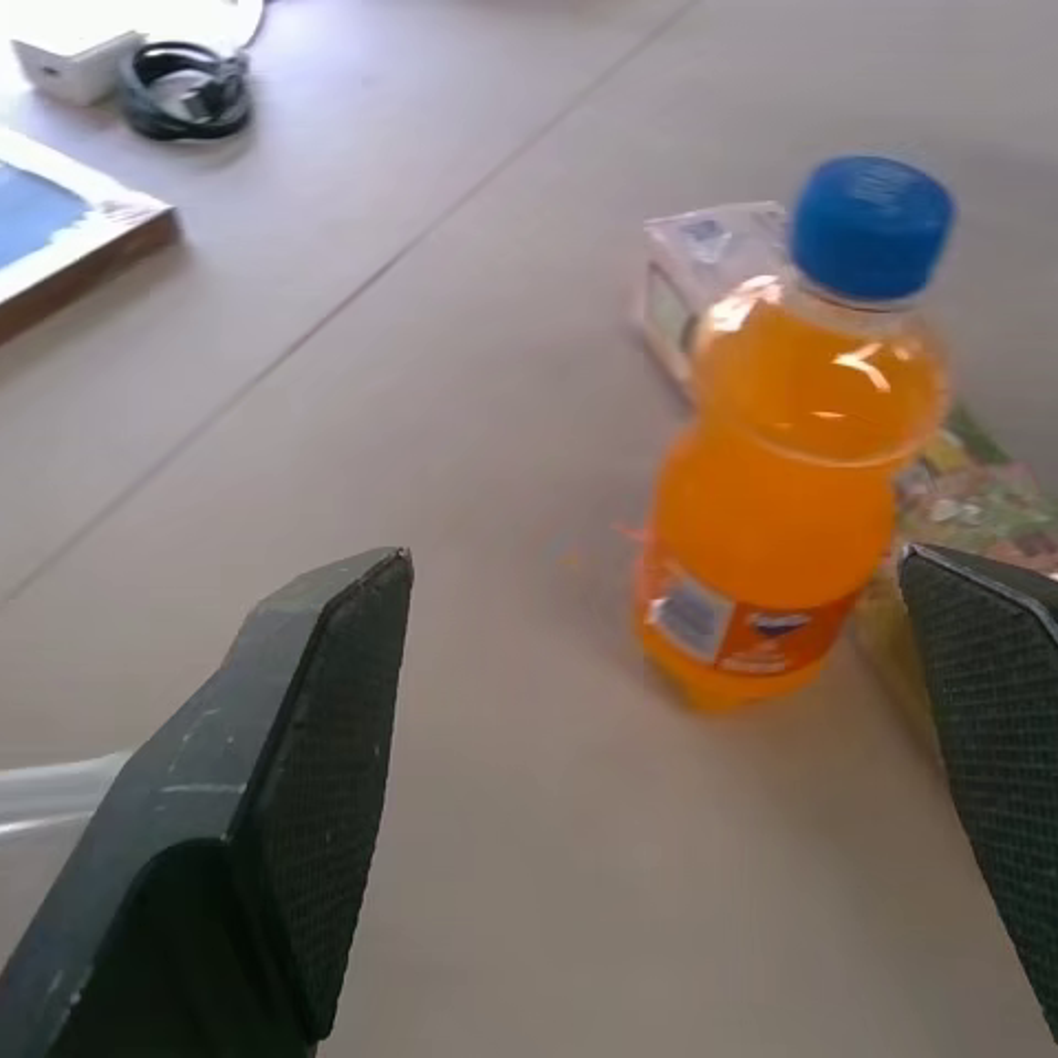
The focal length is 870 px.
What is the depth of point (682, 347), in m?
0.32
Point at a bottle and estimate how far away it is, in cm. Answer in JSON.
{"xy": [821, 369], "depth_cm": 16.9}
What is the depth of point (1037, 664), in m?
0.07
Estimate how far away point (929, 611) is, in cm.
9.7
